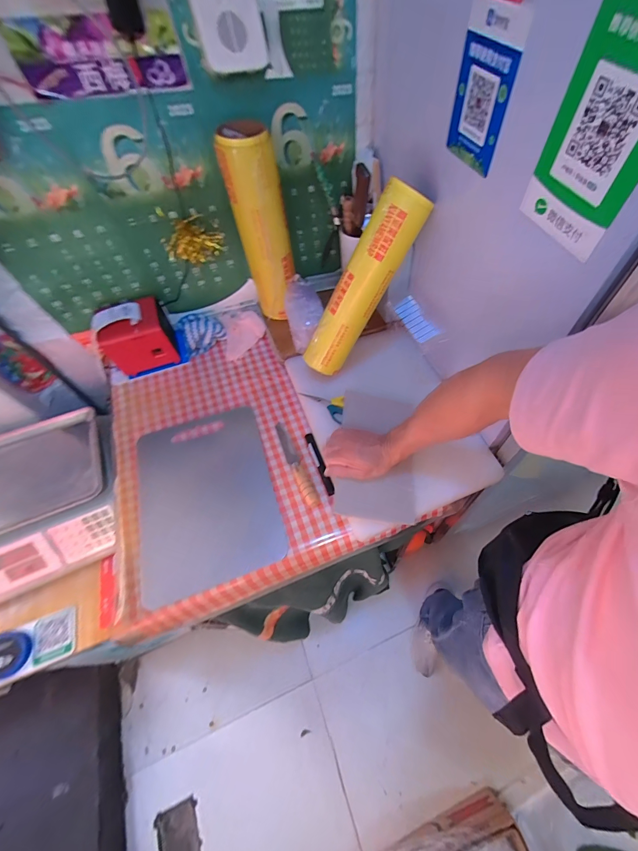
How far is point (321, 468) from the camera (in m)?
0.660
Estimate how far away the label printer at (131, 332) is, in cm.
77.6
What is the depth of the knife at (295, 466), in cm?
67.1
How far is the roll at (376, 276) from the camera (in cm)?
66.0
